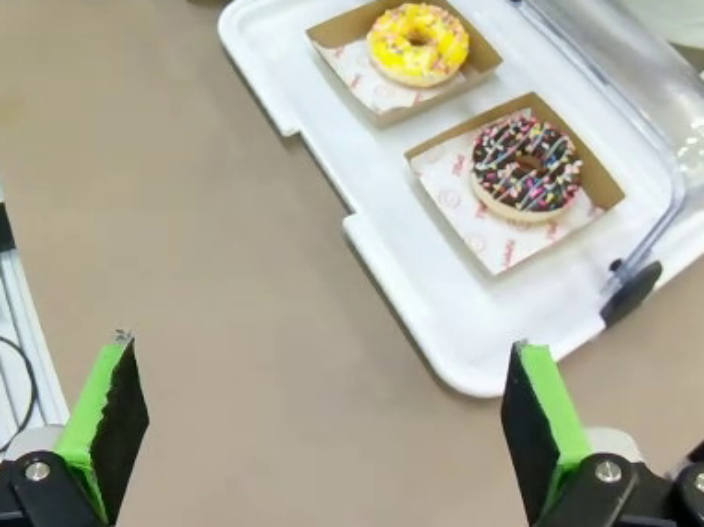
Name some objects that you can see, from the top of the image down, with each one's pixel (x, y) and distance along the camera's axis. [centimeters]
yellow donut: [415, 45], 62.1 cm
chocolate sprinkle donut: [526, 164], 52.0 cm
brown cardboard box: [496, 244], 51.6 cm

